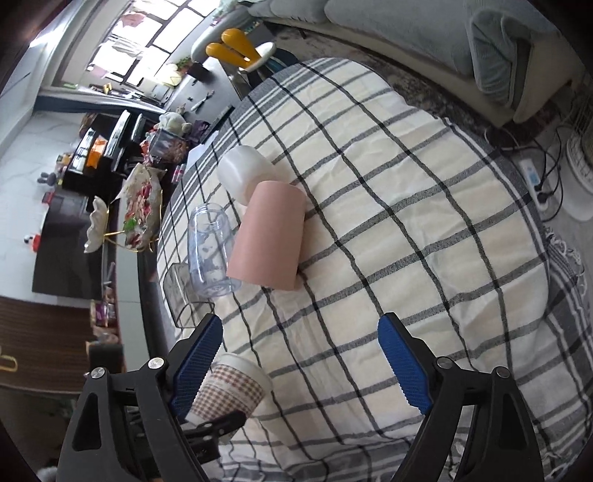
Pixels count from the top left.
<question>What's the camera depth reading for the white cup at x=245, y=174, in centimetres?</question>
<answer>About 25.0 cm</answer>
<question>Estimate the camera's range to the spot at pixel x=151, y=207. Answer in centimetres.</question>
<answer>About 57.0 cm</answer>
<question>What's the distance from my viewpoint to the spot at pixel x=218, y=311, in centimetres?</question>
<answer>About 32.6 cm</answer>
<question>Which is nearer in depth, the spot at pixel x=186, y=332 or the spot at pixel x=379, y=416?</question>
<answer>The spot at pixel x=379, y=416</answer>
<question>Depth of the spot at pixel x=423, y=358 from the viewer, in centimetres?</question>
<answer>About 7.2 cm</answer>
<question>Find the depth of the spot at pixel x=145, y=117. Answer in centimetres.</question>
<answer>About 209.6 cm</answer>
